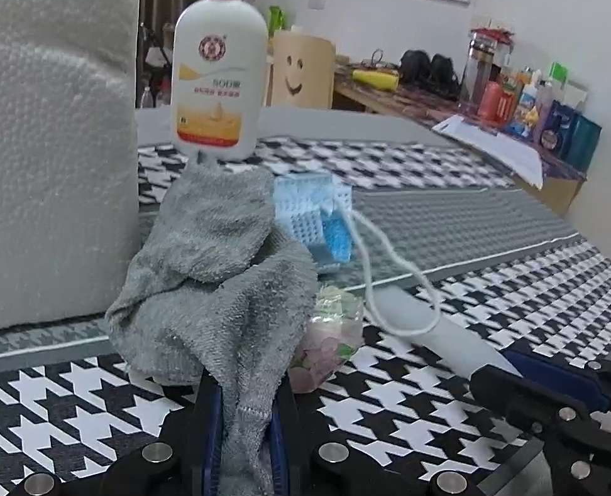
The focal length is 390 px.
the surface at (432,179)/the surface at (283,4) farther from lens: the surface at (283,4)
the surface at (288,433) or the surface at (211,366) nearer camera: the surface at (288,433)
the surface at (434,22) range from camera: 122.9 centimetres
